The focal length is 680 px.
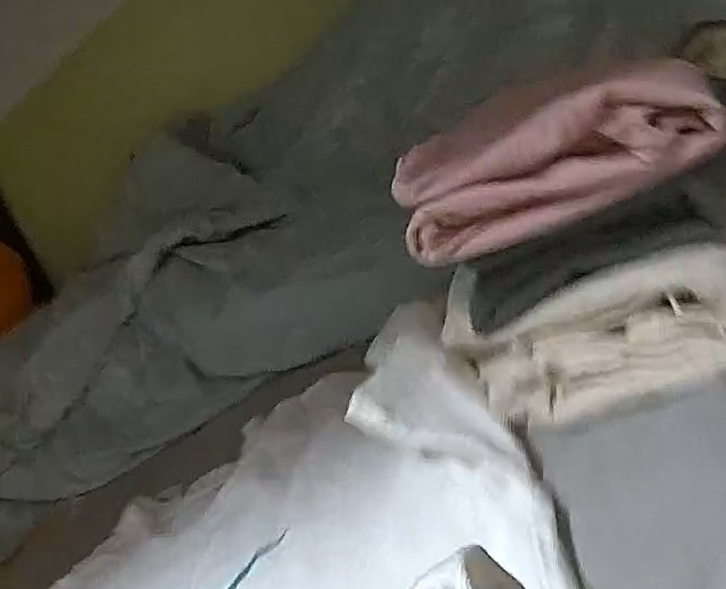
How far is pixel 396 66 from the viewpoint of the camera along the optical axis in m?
0.79

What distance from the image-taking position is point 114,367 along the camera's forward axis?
0.76 m

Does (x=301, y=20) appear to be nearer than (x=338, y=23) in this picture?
No

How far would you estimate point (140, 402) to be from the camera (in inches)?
28.08

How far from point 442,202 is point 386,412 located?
113mm

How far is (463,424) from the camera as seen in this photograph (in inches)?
13.06

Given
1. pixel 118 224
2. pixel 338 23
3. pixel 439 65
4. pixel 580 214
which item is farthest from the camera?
pixel 118 224

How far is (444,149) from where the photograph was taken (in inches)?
13.18

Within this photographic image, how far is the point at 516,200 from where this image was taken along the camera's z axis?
0.30 m

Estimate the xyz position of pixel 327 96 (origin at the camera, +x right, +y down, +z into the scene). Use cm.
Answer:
(-5.2, -26.2, 86.9)

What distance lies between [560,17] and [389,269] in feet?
1.01

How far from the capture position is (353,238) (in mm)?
600

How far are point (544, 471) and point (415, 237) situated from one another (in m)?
0.13

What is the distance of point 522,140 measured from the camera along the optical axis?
0.30 meters

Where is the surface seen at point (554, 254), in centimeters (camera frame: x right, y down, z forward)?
(9.1, -2.1, 31.9)

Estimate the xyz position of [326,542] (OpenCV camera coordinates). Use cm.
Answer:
(-2.2, 13.1, 34.7)

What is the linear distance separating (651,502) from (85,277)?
98.3 cm

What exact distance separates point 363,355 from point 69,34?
3.008 feet

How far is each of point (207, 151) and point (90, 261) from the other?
0.30 metres

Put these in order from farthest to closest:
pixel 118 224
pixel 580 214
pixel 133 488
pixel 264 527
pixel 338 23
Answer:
pixel 118 224, pixel 338 23, pixel 133 488, pixel 264 527, pixel 580 214

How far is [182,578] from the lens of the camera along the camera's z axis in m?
0.42

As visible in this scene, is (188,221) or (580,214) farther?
(188,221)
